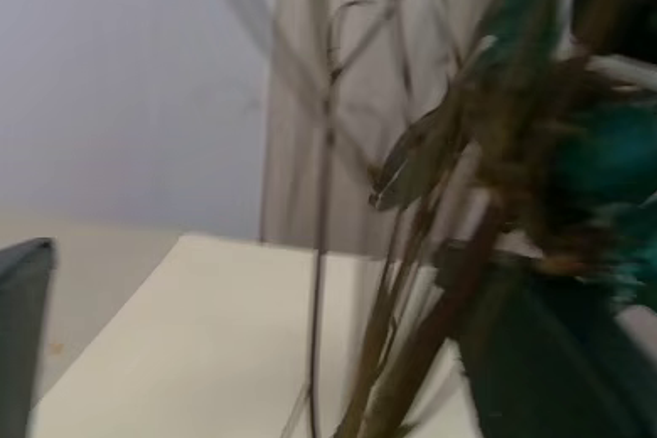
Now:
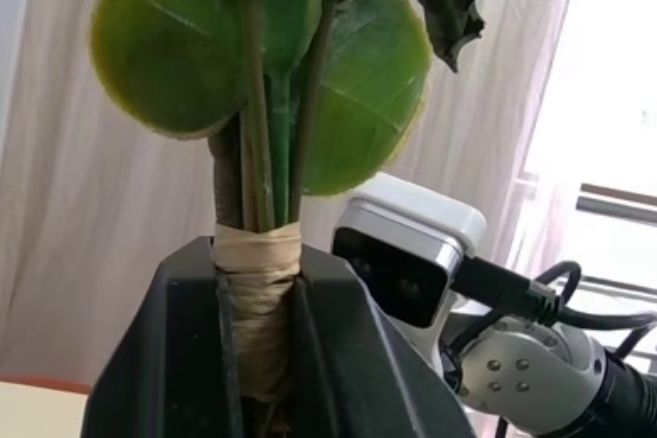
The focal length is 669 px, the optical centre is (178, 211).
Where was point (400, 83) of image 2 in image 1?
moved
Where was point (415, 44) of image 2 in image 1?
moved
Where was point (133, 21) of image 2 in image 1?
out of view
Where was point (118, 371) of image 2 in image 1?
on the gripper
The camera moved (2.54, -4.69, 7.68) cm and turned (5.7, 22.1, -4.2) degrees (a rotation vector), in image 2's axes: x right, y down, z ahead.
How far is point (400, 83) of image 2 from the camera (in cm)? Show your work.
In image 1: it moved, so can't triangulate
Depth ≈ 8.5 cm
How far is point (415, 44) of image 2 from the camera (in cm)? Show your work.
In image 1: it moved, so can't triangulate
Depth ≈ 8.6 cm
